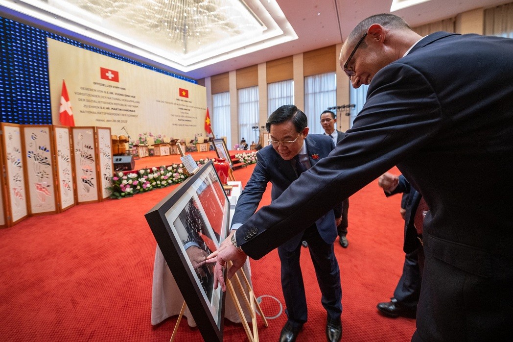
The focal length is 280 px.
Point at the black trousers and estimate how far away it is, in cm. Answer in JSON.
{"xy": [322, 275], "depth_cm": 199.6}
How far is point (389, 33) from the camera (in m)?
1.22
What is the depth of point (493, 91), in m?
0.89
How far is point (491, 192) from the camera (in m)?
0.91
